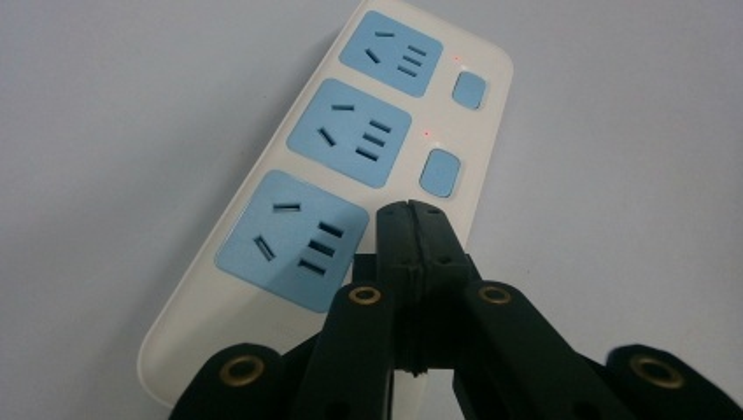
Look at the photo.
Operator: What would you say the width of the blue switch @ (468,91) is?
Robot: 1.1 centimeters
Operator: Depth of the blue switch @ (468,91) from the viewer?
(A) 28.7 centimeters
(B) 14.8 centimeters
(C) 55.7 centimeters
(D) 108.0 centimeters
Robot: B
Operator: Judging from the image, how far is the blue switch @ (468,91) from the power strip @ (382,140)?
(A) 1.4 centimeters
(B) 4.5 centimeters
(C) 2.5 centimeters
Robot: B
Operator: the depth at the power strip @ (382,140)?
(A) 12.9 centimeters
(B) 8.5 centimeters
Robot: A
